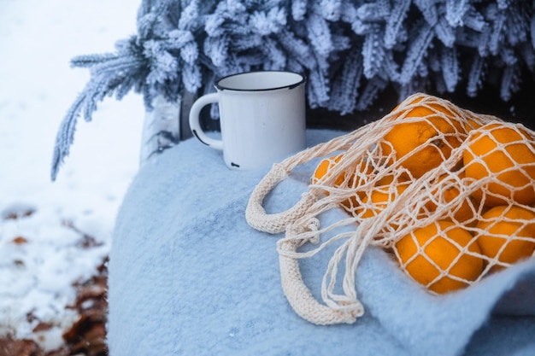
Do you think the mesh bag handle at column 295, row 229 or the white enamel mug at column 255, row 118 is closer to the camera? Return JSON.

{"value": "mesh bag handle"}

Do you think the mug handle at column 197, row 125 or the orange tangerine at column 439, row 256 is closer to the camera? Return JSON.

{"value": "orange tangerine"}

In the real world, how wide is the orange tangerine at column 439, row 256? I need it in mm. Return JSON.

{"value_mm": 67}

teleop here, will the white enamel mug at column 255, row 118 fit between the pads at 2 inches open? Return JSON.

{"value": false}

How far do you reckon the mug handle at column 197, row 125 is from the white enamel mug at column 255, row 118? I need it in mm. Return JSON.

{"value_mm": 104}

